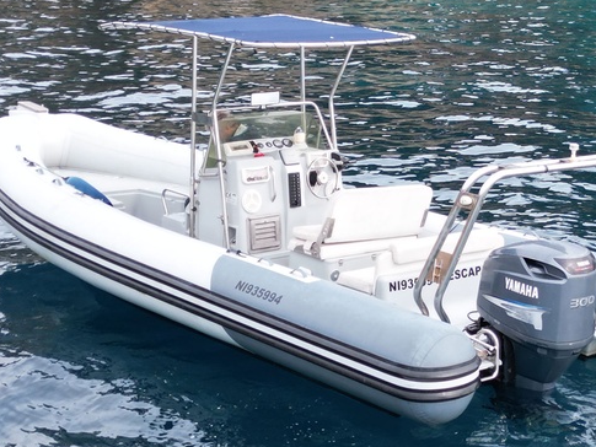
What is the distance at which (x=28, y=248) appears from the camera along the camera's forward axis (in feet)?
32.5

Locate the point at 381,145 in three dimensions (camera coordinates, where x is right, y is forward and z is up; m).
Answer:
(1.07, 13.82, 1.00)

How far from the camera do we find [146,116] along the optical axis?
50.9 ft

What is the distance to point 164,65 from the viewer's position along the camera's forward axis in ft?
65.0

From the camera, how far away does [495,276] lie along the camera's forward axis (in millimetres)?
6557

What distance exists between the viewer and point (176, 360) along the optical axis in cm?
774

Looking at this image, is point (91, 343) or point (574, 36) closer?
point (91, 343)

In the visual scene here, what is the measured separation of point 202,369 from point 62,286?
2172 mm

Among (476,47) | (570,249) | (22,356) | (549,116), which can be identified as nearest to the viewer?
(570,249)

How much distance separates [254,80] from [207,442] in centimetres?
1186

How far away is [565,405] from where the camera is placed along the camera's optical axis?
22.5ft

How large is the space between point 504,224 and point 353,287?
3.69 meters

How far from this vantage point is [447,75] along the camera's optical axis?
61.2 feet

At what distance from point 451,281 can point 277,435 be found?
159 centimetres

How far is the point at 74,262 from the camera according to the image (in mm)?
8497

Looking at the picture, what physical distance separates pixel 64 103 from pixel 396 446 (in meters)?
11.1

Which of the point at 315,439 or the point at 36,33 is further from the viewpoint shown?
the point at 36,33

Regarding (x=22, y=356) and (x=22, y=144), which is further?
(x=22, y=144)

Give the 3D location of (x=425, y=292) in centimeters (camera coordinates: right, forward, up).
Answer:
(87, 732, -47)

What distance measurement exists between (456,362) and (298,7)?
21993mm

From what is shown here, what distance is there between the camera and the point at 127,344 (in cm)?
803

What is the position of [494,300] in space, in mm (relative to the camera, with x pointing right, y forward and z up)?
(1203, 6559, -471)

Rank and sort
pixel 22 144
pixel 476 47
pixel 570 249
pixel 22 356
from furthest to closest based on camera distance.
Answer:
1. pixel 476 47
2. pixel 22 144
3. pixel 22 356
4. pixel 570 249
